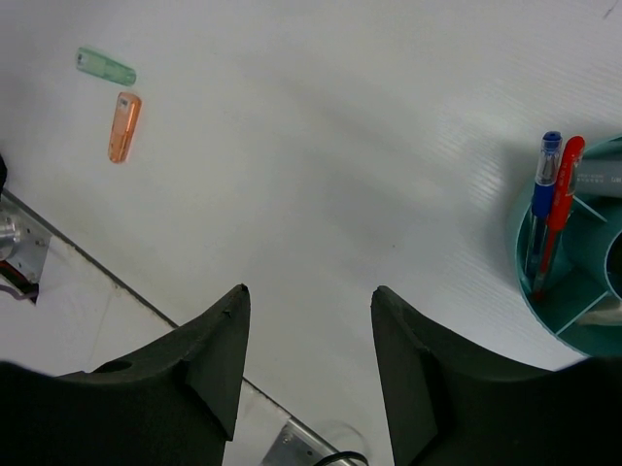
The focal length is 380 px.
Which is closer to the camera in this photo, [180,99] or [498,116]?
[498,116]

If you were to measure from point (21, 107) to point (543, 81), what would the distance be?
0.624 meters

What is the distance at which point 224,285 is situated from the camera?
0.449 m

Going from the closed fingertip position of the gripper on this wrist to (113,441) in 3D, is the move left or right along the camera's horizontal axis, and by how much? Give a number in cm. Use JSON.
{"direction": "left", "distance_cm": 2.6}

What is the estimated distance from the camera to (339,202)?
38.3 centimetres

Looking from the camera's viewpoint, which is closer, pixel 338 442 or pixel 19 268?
pixel 338 442

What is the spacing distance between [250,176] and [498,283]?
0.269 m

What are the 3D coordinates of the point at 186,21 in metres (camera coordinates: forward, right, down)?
(0.408, -0.142, -0.233)

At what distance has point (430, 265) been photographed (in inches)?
14.30

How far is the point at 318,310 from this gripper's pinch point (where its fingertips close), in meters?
0.269

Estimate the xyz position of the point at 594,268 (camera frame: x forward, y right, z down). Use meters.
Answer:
(0.232, 0.170, 0.019)

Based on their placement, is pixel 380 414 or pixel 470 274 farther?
pixel 380 414

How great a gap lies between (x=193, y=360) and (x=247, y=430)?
0.448 m

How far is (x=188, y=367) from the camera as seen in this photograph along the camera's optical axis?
74 millimetres

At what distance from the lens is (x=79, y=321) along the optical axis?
21.33 inches

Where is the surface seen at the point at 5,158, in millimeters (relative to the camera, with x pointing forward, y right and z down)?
(543, -450, -114)

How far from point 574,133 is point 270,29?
0.956 ft

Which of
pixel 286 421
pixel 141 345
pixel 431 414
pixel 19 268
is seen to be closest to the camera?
pixel 431 414

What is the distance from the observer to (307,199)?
0.395 metres

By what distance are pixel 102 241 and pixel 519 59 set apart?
0.515 metres

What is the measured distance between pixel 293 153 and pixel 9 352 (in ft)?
1.937

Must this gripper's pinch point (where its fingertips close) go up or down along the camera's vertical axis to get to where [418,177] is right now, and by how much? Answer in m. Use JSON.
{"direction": "up", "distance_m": 0.078}

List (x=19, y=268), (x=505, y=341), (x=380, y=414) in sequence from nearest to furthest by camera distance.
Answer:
(x=505, y=341), (x=380, y=414), (x=19, y=268)

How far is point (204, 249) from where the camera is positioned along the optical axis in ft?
1.474

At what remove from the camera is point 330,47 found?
0.360 metres

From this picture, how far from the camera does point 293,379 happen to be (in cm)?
43.8

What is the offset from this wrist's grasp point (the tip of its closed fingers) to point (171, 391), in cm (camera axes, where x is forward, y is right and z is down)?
(-8.3, -2.3, 0.5)
